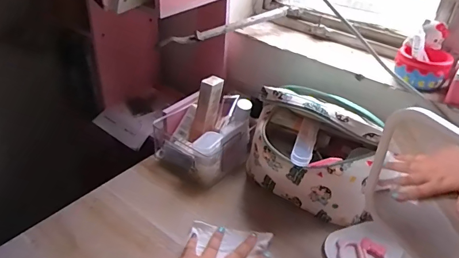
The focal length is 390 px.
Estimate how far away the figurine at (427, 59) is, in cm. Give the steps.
Edge pixels: (426, 19), (426, 91)
Real span ≈ 11.8 cm
Span in pixels = 91 - 19 = 72 px
Distance = focal length · real span / span in pixels = 390 · 11.8 / 72 = 63.9 cm
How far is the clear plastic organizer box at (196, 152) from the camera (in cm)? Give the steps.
Edge pixels: (154, 139), (249, 139)
Real span ≈ 17.6 cm
Span in pixels = 249 - 154 = 95 px
Distance = focal length · real span / span in pixels = 390 · 17.6 / 95 = 72.3 cm
